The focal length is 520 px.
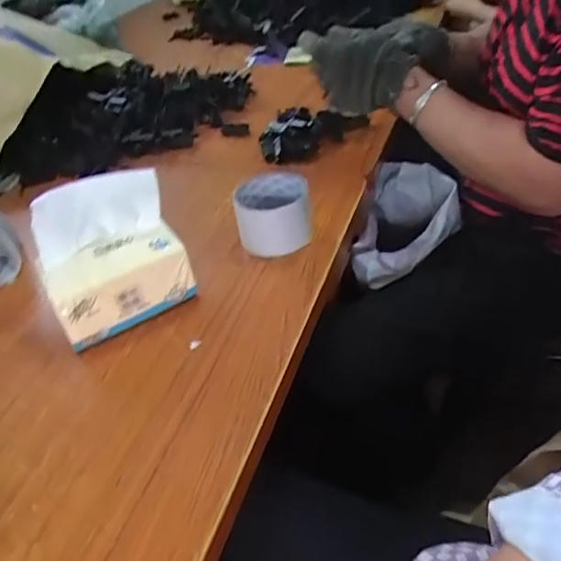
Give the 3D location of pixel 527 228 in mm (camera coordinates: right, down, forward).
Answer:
(313, -66, 653)

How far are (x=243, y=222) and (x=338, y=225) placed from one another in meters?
0.24

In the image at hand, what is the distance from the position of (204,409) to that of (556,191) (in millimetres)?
428

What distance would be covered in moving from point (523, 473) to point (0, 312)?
0.61 m

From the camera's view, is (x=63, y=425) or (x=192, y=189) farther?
(x=192, y=189)

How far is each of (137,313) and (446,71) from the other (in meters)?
0.57

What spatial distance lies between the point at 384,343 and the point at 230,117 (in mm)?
480

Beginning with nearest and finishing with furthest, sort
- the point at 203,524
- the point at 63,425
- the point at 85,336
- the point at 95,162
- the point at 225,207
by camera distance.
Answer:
the point at 203,524 → the point at 63,425 → the point at 85,336 → the point at 225,207 → the point at 95,162

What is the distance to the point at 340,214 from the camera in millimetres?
766

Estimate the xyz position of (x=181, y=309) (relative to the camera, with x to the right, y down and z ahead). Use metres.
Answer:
(-0.100, 0.029, 0.525)

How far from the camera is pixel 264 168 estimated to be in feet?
2.38

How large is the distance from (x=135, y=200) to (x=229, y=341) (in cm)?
16.3

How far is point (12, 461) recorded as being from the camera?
1.356ft

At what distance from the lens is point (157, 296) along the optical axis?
0.51 metres

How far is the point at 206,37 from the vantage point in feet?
4.06

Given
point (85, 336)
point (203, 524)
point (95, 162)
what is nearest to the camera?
point (203, 524)

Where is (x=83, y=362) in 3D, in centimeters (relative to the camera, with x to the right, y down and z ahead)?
(-18.5, 7.7, 48.4)

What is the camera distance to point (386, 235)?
0.88 meters

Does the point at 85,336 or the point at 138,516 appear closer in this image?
the point at 138,516

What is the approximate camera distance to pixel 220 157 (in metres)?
0.78

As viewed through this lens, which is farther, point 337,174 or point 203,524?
point 337,174

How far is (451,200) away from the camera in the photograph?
2.415 ft

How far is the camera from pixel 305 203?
1.882 feet
